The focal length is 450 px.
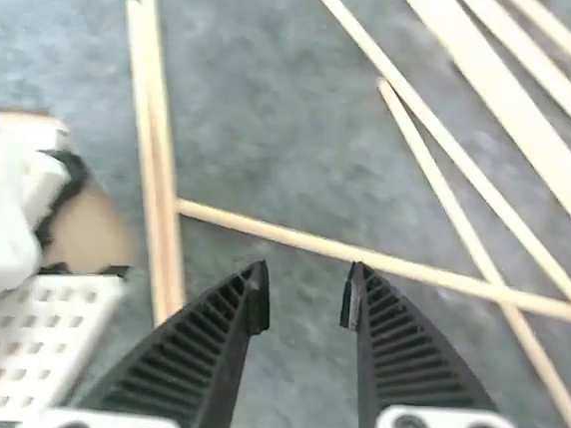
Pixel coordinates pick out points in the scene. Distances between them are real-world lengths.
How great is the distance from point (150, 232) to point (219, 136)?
0.051m

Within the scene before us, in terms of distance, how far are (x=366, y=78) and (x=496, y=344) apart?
11.9cm

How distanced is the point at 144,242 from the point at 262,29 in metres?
0.108

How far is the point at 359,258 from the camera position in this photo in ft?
0.599

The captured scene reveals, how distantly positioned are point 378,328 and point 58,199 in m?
0.154

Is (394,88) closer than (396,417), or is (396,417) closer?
(396,417)

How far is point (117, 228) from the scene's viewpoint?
19.9cm

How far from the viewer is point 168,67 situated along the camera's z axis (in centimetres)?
20.7

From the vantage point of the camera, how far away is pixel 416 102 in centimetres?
18.9

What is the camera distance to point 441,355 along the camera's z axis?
0.314ft

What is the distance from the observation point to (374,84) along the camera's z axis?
0.193 m

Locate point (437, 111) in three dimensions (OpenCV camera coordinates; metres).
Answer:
(0.063, -0.043, 0.188)

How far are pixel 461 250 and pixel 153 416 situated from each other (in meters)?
0.137

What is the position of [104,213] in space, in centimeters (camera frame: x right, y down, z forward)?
(-8.0, 0.0, 20.1)

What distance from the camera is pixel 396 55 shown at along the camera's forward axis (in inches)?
7.61

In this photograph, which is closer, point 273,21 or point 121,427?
point 121,427

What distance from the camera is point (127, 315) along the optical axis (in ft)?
0.617

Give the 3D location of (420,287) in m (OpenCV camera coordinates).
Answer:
(0.053, 0.029, 0.179)

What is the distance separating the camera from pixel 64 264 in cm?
19.7

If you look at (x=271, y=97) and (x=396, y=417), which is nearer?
(x=396, y=417)

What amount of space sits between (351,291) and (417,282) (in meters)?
0.067
